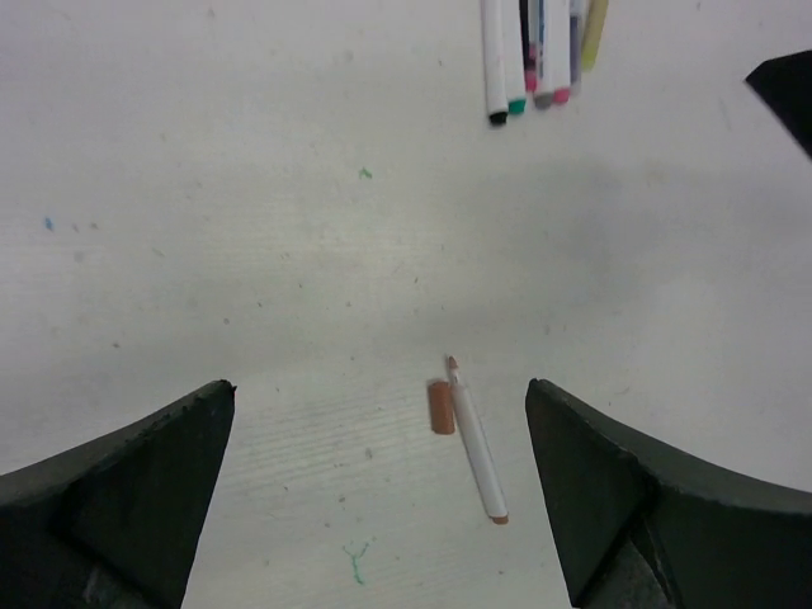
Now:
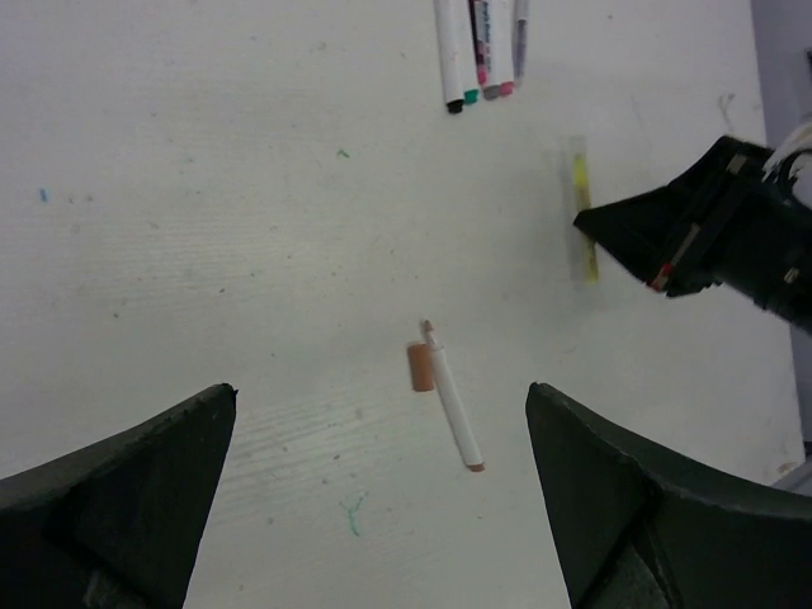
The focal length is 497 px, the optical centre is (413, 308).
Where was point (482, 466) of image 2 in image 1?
[507, 518]
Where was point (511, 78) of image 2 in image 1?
[567, 83]
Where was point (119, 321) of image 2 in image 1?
[119, 351]
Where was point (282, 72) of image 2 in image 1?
[302, 87]
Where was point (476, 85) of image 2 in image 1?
[523, 93]
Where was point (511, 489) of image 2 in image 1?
[540, 543]
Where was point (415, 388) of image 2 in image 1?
[434, 430]
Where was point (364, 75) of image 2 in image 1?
[395, 86]
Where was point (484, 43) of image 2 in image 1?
[536, 45]
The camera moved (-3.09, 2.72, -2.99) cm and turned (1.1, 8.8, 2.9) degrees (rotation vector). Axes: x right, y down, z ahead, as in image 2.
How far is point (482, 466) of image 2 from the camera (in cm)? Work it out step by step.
Match in image 1: (507, 518)
Lens distortion: small
Corrected for the turn = (507, 518) rotated by (-1.1, -8.8, -2.9) degrees = (441, 522)
Disparity in y = 522 - 466 = 56 px
Pixels from centre = 522 - 308 = 214 px
Depth = (focal length * move down - pixels from centre * move ahead) / disparity = (497 * 2.72 - 214 * (-2.99)) / 56 = (1351.84 - (-639.86)) / 56 = 1991.7 / 56 = 35.6 cm
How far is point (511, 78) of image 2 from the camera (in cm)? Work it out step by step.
Match in image 1: (567, 83)
Lens distortion: small
Corrected for the turn = (567, 83) rotated by (-1.1, -8.8, -2.9) degrees = (475, 96)
Disparity in x = 475 - 511 = -36 px
Pixels from centre = 475 - 413 = 62 px
Depth = (focal length * move right - pixels from centre * move ahead) / disparity = (497 * (-3.09) - 62 * (-2.99)) / (-36) = (-1535.73 - (-185.38)) / (-36) = -1350.35 / (-36) = 37.5 cm
